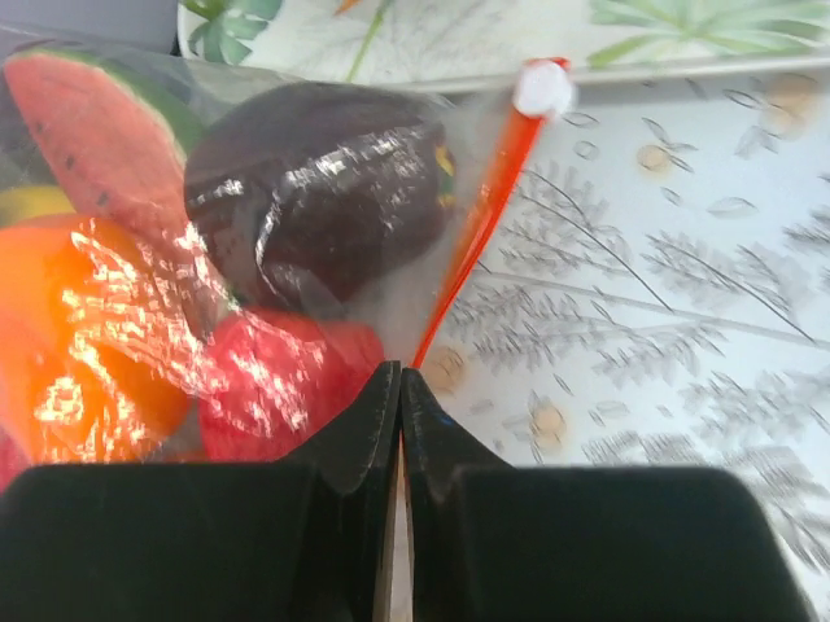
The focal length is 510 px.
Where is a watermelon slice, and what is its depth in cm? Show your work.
Pixel: (113, 135)
Endpoints: (72, 203), (126, 68)
Span in pixels = sqrt((126 - 72)^2 + (203 - 68)^2) = 145 px
True span: about 5.2 cm
Depth = focal length * true span / span in pixels = 510 * 5.2 / 145 = 18.3 cm
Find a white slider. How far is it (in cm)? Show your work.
Pixel: (546, 91)
Endpoints: (515, 87), (575, 91)
Span in pixels = sqrt((575 - 515)^2 + (91 - 87)^2) = 60 px
True span: about 2.1 cm
Depth = focal length * true span / span in pixels = 510 * 2.1 / 60 = 17.9 cm
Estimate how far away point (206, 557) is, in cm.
3.0
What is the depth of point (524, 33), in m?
0.180
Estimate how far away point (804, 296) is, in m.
0.155
